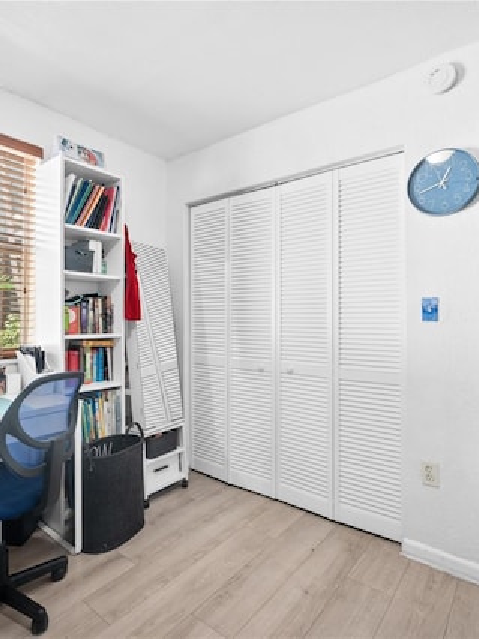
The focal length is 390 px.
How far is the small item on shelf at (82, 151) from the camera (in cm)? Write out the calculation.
Endpoints: (55, 143), (104, 162)
Physical size ≈ 31.9 cm
Size in the image = √((104 − 55)² + (162 − 143)²) = 53 px
Depth = focal length × physical size ÷ size in the image = 390 × 31.9 ÷ 53 = 234.7 cm
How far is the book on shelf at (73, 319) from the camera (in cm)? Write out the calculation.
Endpoints: (72, 304), (72, 334)
Physical size ≈ 17.9 cm
Size in the image = 334 − 304 = 30 px
Depth = focal length × physical size ÷ size in the image = 390 × 17.9 ÷ 30 = 232.7 cm
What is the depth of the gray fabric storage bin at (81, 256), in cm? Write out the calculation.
Endpoints: (64, 256), (103, 256)
Physical size ≈ 23.6 cm
Size in the image = 103 − 64 = 39 px
Depth = focal length × physical size ÷ size in the image = 390 × 23.6 ÷ 39 = 236.0 cm
